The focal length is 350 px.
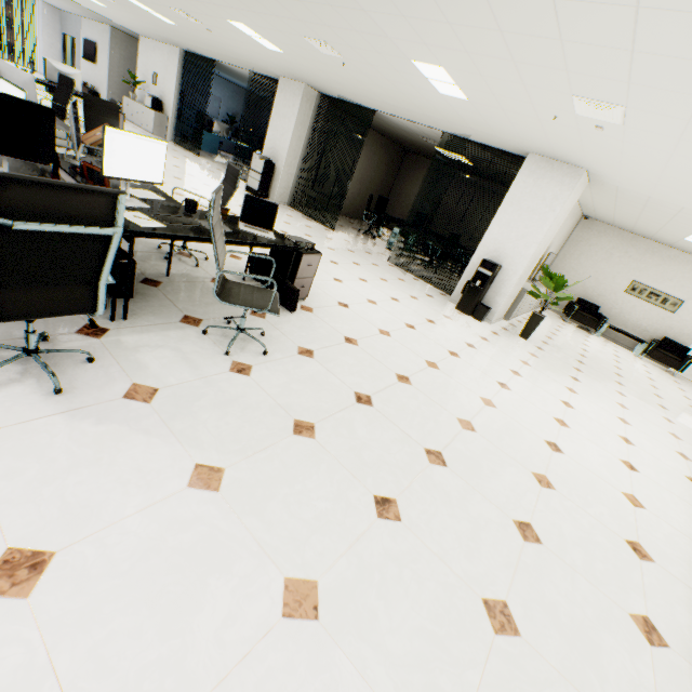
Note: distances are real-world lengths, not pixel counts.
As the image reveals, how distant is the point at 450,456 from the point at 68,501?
7.90 feet

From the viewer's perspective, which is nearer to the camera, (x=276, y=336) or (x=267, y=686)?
(x=267, y=686)

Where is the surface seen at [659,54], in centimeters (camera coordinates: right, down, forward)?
(211, -196, 233)

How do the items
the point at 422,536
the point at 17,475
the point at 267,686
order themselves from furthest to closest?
the point at 422,536 → the point at 17,475 → the point at 267,686

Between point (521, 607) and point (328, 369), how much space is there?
2126 millimetres

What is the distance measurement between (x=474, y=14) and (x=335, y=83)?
5.57m

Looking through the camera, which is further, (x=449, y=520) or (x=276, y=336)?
(x=276, y=336)

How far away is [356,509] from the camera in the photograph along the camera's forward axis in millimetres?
2008

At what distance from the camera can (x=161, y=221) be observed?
272 cm

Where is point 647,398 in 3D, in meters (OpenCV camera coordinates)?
(5.71, 0.99, 6.56)

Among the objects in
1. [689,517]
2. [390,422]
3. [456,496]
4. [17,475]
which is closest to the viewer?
[17,475]

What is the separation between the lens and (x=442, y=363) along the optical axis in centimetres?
435

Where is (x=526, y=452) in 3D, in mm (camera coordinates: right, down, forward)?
(1691, 1000, 3250)

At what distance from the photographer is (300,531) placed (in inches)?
69.7

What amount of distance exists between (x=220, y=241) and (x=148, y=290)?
1.16 metres

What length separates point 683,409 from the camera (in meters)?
6.89

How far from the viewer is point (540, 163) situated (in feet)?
20.2

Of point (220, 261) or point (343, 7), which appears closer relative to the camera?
point (220, 261)

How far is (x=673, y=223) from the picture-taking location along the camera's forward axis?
693 cm

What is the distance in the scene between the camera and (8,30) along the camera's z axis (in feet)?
188

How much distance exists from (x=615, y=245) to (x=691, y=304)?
256 cm

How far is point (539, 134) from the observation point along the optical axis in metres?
5.02

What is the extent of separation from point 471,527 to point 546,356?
17.4 feet
